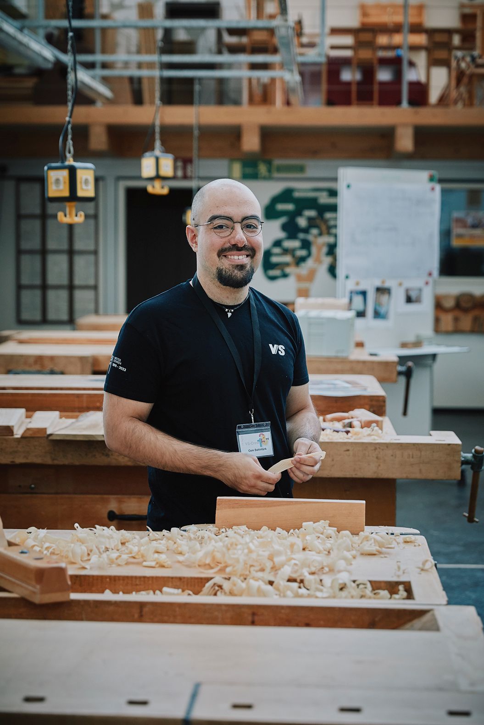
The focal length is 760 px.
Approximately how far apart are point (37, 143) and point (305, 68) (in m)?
3.19

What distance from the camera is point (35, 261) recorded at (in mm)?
8953

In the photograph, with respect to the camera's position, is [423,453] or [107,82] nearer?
[423,453]

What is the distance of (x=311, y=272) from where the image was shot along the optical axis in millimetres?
8883

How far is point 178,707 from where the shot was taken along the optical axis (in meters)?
0.93

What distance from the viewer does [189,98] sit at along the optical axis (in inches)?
350

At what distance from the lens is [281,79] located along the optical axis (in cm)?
837

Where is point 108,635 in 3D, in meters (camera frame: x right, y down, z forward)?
(-0.20, 0.40, 1.13)

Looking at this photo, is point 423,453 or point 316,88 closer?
point 423,453

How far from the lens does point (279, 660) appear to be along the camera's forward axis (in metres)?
1.05

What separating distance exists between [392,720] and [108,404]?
4.14 ft

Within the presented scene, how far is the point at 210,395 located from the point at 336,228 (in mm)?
7077

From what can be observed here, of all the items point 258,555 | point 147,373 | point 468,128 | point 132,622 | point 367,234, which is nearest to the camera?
point 132,622

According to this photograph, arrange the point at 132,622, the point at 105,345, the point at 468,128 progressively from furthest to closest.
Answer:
1. the point at 468,128
2. the point at 105,345
3. the point at 132,622

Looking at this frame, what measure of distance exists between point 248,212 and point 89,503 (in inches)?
54.4

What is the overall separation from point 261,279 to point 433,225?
120 inches

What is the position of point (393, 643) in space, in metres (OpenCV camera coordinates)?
(0.22, 0.41, 1.10)

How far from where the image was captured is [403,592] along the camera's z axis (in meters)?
1.40

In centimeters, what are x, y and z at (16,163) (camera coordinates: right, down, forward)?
(-263, -232, 891)

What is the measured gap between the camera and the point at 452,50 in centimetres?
807

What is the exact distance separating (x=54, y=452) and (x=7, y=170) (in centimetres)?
694

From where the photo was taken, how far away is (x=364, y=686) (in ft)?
3.23
